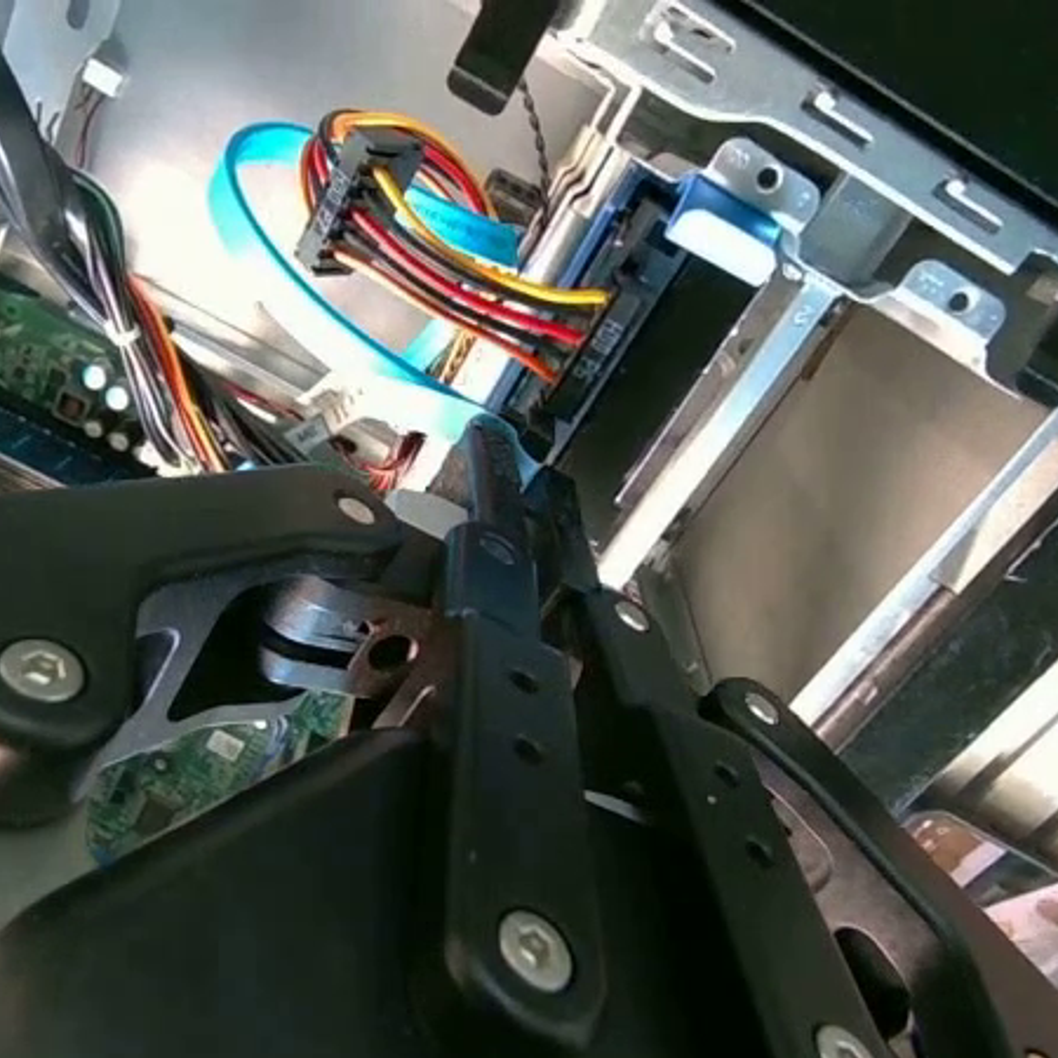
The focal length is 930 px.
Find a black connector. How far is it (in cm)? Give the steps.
Pixel: (367, 151)
Opposite edges: (308, 266), (398, 131)
Size in the image = √((398 - 308)² + (266 - 131)²) = 162 px
Physical size ≈ 2.6 cm
Distance from the camera = focal length · physical size / size in the image = 930 · 2.6 / 162 = 14.9 cm
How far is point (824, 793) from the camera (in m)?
0.108
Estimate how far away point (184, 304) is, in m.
0.314
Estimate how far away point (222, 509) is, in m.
0.100
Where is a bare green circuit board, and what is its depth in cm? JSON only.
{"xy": [153, 793], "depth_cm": 39.0}
